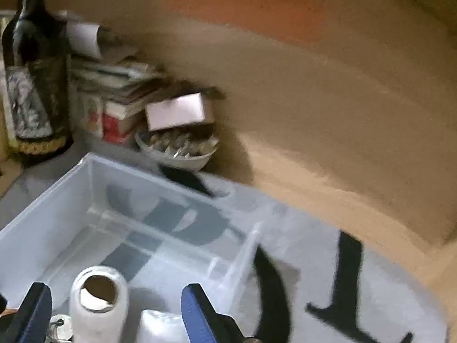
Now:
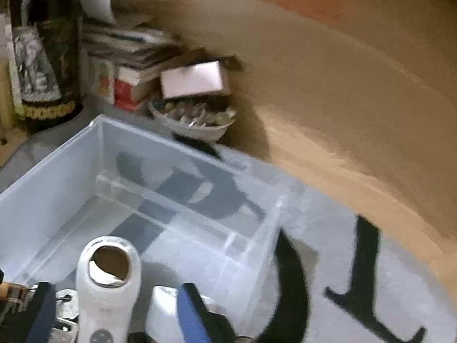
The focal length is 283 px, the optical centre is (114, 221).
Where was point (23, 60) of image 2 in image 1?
[16, 98]
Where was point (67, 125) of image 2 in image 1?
[59, 160]
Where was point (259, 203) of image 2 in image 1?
[241, 227]
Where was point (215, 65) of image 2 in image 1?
[197, 97]
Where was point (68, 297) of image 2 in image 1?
[62, 321]
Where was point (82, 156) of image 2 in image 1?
[73, 192]
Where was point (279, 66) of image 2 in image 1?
[259, 93]
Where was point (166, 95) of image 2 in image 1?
[151, 128]
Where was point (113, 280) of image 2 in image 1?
[103, 305]
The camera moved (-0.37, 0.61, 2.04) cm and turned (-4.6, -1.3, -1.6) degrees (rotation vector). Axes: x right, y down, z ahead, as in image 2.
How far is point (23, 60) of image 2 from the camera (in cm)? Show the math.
Same point in image 1: (16, 98)
Lens distortion: too large to triangulate
Depth by eye ≈ 24.5 cm
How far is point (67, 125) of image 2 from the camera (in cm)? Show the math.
Same point in image 1: (59, 160)
Lens distortion: too large to triangulate
Depth by eye ≈ 30.6 cm
